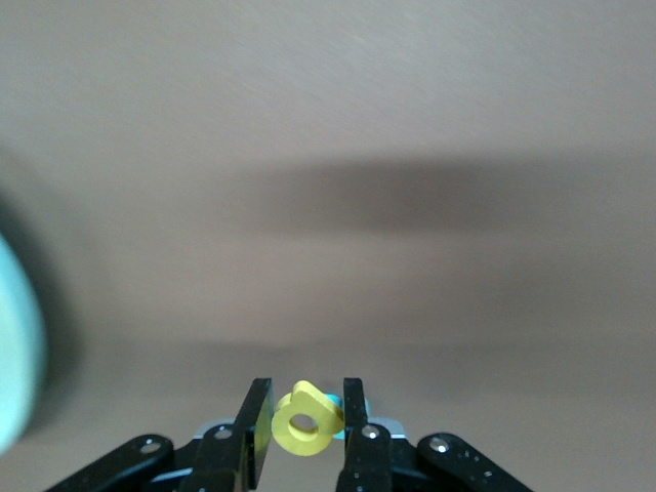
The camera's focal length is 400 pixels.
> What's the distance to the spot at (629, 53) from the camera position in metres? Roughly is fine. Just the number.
0.14
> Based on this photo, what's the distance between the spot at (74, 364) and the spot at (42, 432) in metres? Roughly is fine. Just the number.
0.06
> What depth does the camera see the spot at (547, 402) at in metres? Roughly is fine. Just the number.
0.18
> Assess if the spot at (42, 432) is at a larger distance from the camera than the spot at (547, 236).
Yes.
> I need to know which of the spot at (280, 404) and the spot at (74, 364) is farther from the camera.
spot at (74, 364)
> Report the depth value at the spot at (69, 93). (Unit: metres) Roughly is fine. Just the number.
0.17
